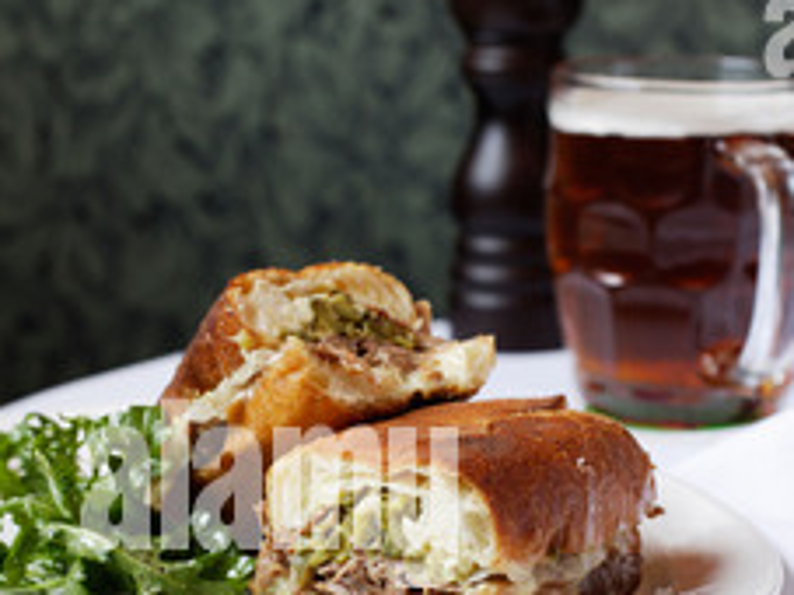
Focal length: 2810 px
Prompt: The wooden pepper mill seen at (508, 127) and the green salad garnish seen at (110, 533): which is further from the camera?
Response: The wooden pepper mill, it's more distant.

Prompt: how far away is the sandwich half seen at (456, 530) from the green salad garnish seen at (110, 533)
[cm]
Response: Straight line: 12.6cm.

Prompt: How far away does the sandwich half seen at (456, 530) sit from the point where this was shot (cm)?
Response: 80.7cm.

